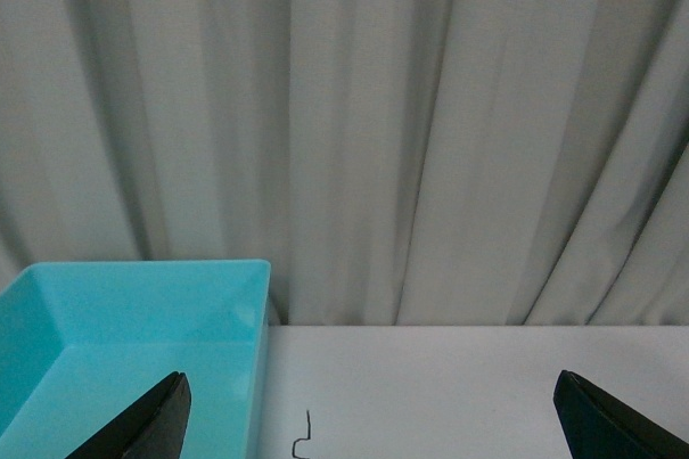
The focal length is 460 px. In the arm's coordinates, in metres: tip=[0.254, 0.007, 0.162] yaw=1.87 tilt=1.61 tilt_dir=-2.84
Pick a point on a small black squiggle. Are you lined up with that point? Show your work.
Small black squiggle: pixel (309, 427)
Where the gripper would land if it went straight down: below the image
Gap right in the image ≈ -0.015 m
Gap up in the image ≈ 0.221 m
Image right, in the arm's axes = (cos(yaw), sin(yaw)) = (cos(1.87), sin(1.87)) = (-0.295, 0.956)
Image up, in the arm's axes = (-sin(yaw), cos(yaw)) = (-0.956, -0.295)
Move = gap right × image right + gap up × image up = -0.015 × (-0.295, 0.956) + 0.221 × (-0.956, -0.295) = (-0.207, -0.080) m
Target = tip + move = (0.254, 0.007) + (-0.207, -0.080) = (0.047, -0.073) m
Distance to move = √((-0.207)² + (-0.080)²) = 0.222 m
Lined up (within 0.02 m)? 0.222 ≥ 0.02, so no
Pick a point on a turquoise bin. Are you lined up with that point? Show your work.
Turquoise bin: pixel (154, 268)
Where the gripper would land if it went straight down: below the image
Gap right in the image ≈ -0.173 m
Gap up in the image ≈ 0.325 m
Image right, in the arm's axes = (cos(yaw), sin(yaw)) = (cos(1.87), sin(1.87)) = (-0.295, 0.956)
Image up, in the arm's axes = (-sin(yaw), cos(yaw)) = (-0.956, -0.295)
Move = gap right × image right + gap up × image up = -0.173 × (-0.295, 0.956) + 0.325 × (-0.956, -0.295) = (-0.260, -0.261) m
Target = tip + move = (0.254, 0.007) + (-0.260, -0.261) = (-0.006, -0.254) m
Distance to move = √((-0.260)² + (-0.261)²) = 0.368 m
Lined up (within 0.02 m)? 0.368 ≥ 0.02, so no
